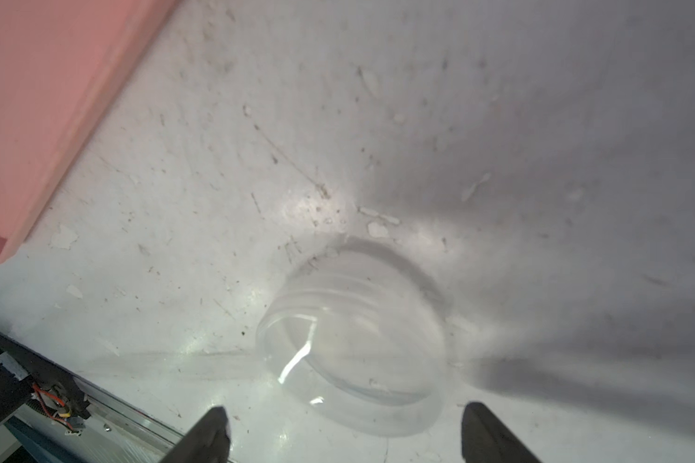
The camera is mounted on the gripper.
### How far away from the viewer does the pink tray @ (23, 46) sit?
The pink tray sits about 10.5 cm away.

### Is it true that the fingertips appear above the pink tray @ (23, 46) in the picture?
No.

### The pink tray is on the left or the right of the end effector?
Confirmed: left.

